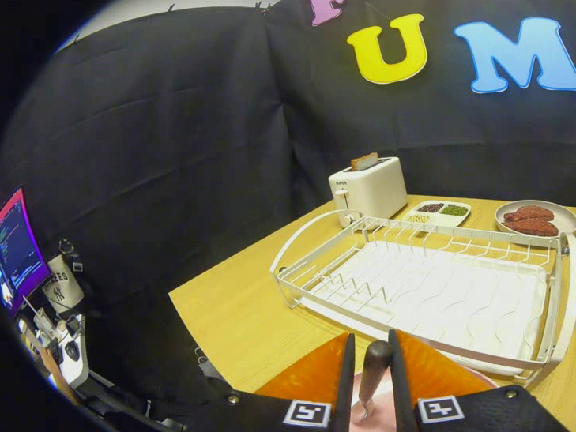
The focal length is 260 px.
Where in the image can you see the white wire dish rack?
(428, 289)

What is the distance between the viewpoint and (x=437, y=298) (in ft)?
0.958

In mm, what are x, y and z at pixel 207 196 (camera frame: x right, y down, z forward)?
(-328, -91, 1007)

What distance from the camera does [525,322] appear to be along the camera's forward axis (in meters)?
0.176

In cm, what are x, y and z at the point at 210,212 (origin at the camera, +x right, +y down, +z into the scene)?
(-31.7, -2.1, 102.1)

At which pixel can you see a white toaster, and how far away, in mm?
[370, 186], 575 mm

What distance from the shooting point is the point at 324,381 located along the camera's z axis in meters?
0.084

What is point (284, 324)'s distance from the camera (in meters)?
0.364

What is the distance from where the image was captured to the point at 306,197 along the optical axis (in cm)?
121.4

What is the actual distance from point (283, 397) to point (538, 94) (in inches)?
32.48

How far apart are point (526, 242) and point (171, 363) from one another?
1165 millimetres

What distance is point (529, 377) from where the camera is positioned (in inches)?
4.36

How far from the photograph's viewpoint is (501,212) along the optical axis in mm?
446

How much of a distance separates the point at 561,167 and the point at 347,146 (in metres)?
0.739

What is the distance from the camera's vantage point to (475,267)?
0.323 meters

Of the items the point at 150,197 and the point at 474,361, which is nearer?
the point at 474,361

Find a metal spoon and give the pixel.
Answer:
(374, 368)

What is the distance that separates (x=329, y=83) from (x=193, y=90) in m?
0.553

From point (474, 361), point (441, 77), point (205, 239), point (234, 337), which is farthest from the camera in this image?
point (205, 239)

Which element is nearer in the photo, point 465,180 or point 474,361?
point 474,361

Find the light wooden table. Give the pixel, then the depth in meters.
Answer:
[235, 317], 0.420 meters
